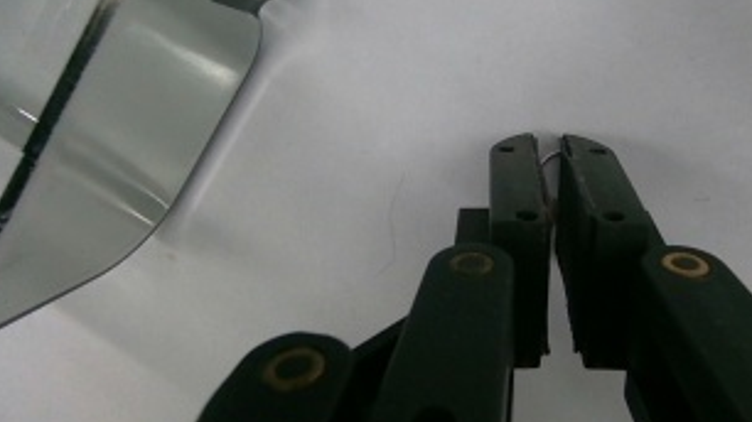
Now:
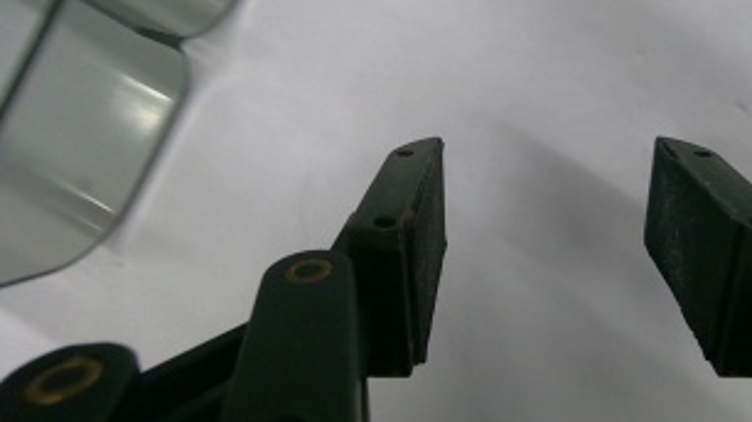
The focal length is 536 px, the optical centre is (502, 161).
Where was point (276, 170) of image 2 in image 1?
[362, 165]
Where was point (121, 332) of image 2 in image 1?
[177, 334]
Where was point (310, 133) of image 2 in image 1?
[406, 125]
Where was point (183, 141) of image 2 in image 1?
[249, 120]
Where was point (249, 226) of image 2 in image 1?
[326, 228]
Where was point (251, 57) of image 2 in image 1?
[338, 24]
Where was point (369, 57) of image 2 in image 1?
[487, 37]
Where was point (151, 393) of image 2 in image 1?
on the gripper
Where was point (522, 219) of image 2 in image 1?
hidden
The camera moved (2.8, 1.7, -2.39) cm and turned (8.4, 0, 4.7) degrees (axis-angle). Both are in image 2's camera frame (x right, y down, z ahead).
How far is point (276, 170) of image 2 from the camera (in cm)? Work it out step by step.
In image 1: (362, 165)
Lens distortion: small
With the camera's turn undone = (362, 165) rotated by (-8.4, 0, -4.7) degrees = (364, 256)
Disparity in x = 364 - 276 = 88 px
Pixels from centre = 364 - 502 = -138 px
Depth = (focal length · move right - pixels from centre · move ahead) / disparity = (536 · 2.8 - (-138) · (-2.39)) / 88 = (1500.8 - 329.82) / 88 = 1170.98 / 88 = 13.3 cm
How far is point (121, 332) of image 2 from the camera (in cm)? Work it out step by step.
In image 1: (177, 334)
Lens distortion: small
With the camera's turn undone = (177, 334) rotated by (-8.4, 0, -4.7) degrees = (175, 454)
Disparity in y = 454 - 332 = 122 px
Pixels from centre = 454 - 161 = 293 px
Depth = (focal length · move down - pixels from centre · move ahead) / disparity = (536 · 1.7 - 293 · (-2.39)) / 122 = (911.2 - (-700.27)) / 122 = 1611.47 / 122 = 13.2 cm
